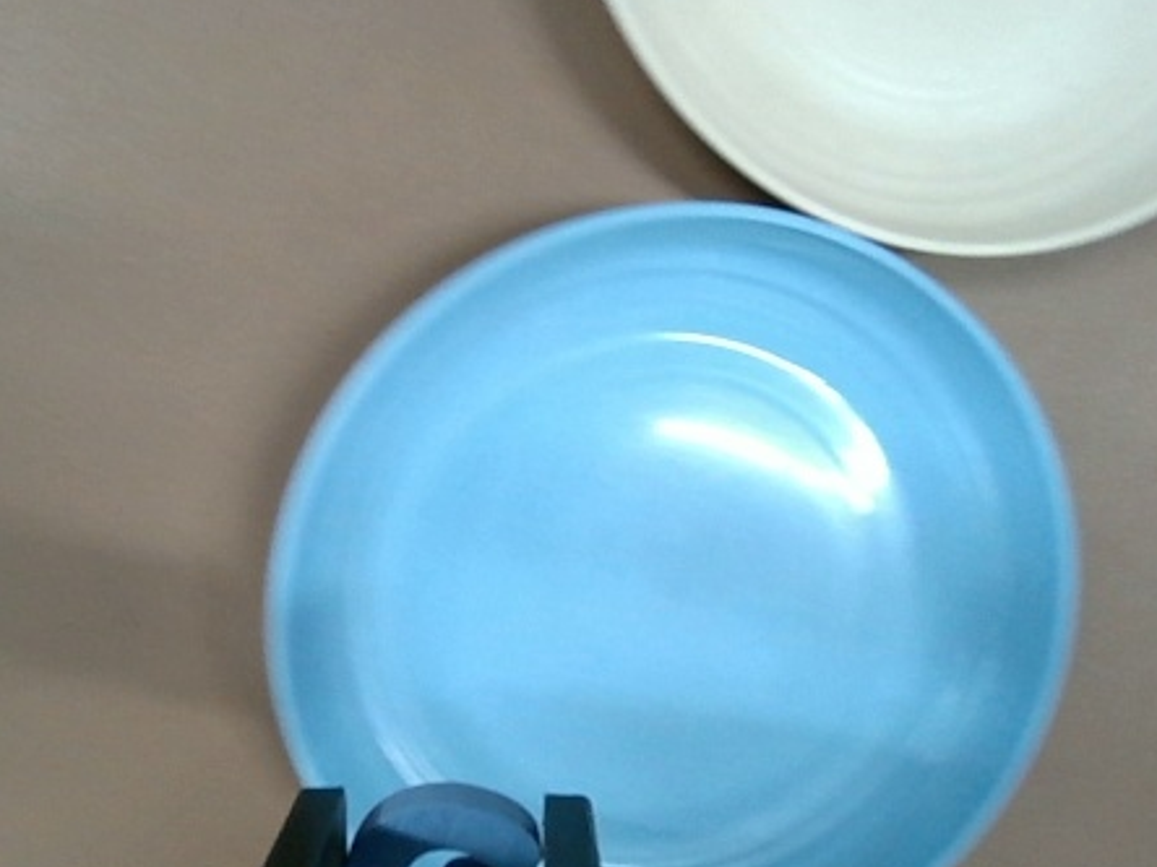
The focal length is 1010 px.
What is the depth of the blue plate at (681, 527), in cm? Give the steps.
Real span ≈ 19.6 cm
Opposite edges: (321, 417), (1057, 702)
Span in pixels = √((1057 - 321)² + (702 - 417)²) = 789 px
Distance from the camera = focal length · real span / span in pixels = 1010 · 19.6 / 789 = 25.1 cm
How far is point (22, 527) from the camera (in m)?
0.25
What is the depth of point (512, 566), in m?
0.26
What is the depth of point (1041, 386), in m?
0.27
